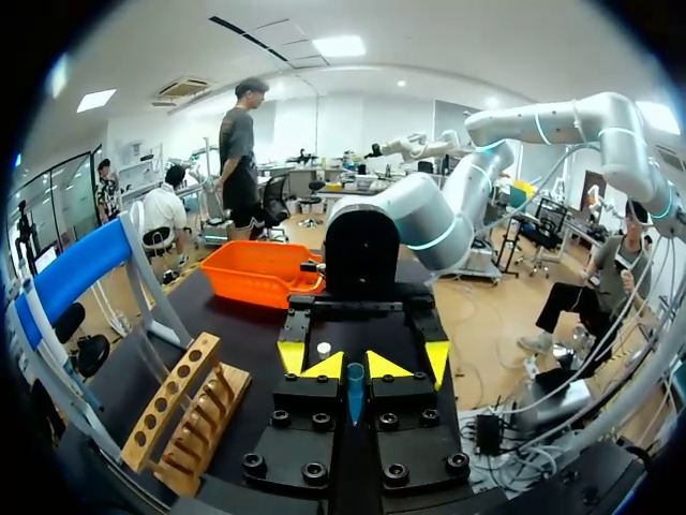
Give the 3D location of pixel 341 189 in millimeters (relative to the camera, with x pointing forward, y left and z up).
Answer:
(1690, 95, 614)

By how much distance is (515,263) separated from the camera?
8.027 ft

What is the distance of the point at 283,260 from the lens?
55.1 centimetres

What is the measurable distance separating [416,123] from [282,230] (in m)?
3.68

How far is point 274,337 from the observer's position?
39.5 cm

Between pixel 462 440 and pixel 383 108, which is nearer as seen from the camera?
pixel 462 440

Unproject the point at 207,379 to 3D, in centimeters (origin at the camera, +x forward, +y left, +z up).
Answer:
(27.6, 23.2, -17.6)

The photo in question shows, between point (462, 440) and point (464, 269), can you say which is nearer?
point (462, 440)

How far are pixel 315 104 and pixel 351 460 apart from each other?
564.3cm

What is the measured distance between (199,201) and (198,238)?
4.421ft

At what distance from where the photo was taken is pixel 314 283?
0.55 metres

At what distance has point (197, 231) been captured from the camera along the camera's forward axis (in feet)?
9.66

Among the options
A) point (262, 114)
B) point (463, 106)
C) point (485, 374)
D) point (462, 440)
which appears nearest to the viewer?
point (462, 440)

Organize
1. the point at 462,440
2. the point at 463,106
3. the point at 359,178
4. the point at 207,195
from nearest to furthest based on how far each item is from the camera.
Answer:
the point at 462,440, the point at 359,178, the point at 207,195, the point at 463,106

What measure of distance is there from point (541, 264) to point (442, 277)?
71.10 inches

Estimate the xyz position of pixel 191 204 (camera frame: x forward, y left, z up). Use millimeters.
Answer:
(3591, 3260, 1292)

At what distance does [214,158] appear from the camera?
2.69 m

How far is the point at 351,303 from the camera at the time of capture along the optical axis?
0.686 ft

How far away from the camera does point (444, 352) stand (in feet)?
0.48

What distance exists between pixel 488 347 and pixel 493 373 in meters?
0.24

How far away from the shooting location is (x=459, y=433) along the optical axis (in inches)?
9.15

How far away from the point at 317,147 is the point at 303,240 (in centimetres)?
309.5
